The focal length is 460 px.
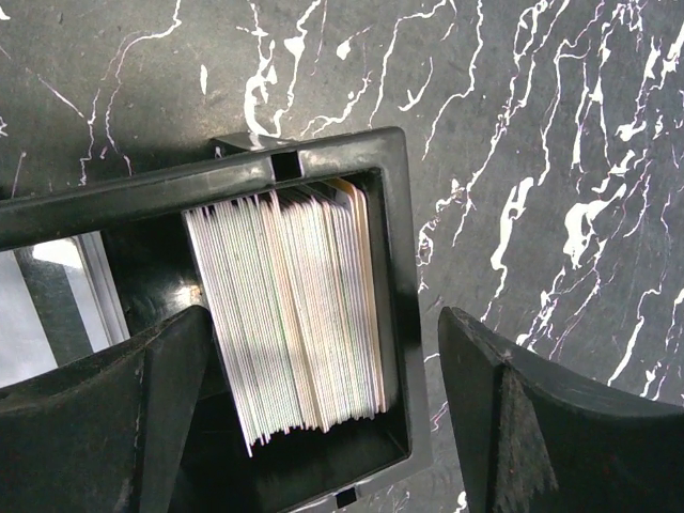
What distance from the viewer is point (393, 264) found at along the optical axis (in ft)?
0.46

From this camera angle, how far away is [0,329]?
0.16 m

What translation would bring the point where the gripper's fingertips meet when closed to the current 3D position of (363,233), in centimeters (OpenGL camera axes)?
(1.3, 2.6, 0.5)

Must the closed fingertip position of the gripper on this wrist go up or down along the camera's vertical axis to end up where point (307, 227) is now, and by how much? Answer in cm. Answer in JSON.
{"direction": "up", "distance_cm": 2.8}

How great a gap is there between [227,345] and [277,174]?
5.6 centimetres

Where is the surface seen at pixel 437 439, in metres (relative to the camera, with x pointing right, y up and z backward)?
(0.057, -0.109, -0.272)

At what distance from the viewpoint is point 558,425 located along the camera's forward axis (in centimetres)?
6.6

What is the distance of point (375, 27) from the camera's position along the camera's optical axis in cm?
19.9

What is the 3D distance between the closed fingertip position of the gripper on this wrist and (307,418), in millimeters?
37

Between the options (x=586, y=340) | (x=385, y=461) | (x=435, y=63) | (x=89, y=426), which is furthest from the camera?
(x=586, y=340)

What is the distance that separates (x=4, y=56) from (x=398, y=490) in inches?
10.86

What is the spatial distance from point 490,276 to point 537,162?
66 mm

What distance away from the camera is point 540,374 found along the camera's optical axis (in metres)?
0.09

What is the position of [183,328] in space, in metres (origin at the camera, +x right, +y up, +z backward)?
(-0.042, -0.019, -0.122)

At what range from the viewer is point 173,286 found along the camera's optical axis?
0.19m

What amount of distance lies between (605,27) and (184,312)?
25.6cm

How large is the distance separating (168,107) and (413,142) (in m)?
0.11

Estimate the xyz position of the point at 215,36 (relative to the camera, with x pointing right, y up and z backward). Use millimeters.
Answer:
(-48, 84, -177)

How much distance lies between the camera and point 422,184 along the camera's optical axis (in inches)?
8.89

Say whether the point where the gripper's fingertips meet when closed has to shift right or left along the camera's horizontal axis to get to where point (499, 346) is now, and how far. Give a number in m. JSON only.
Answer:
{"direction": "right", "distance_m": 0.041}

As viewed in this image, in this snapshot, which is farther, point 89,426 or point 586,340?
point 586,340

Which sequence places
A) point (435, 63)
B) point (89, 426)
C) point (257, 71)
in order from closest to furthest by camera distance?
point (89, 426) < point (257, 71) < point (435, 63)

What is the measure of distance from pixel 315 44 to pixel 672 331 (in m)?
0.32

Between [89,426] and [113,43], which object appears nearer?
[89,426]

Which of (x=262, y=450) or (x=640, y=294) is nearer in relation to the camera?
(x=262, y=450)

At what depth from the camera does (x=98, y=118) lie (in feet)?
0.56

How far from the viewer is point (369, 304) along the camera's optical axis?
0.15 meters
